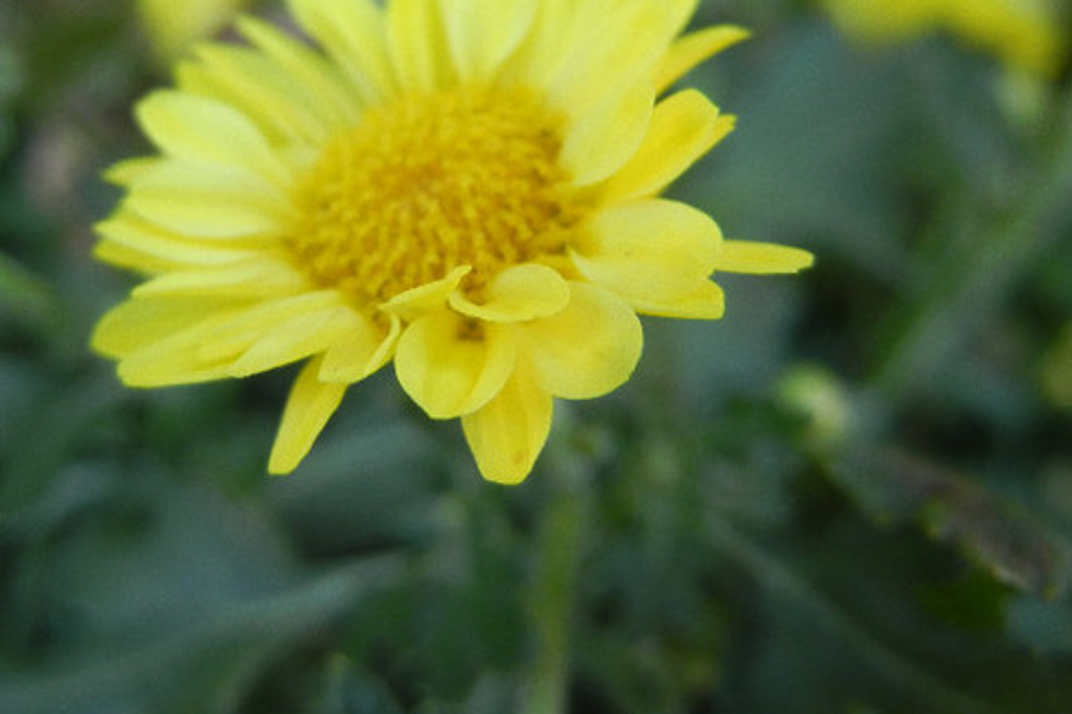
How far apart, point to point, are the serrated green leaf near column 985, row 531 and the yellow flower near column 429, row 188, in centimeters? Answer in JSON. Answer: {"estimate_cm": 2.5}
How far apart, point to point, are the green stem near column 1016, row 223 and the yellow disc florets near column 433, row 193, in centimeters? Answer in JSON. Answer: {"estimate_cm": 3.6}
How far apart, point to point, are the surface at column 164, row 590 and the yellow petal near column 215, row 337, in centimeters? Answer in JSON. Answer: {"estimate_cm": 4.0}
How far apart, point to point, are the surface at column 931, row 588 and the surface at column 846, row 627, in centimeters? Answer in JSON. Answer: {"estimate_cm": 0.5}
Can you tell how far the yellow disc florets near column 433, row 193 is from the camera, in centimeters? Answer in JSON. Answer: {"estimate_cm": 6.7}
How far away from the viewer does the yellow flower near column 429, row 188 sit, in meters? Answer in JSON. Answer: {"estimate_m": 0.067}
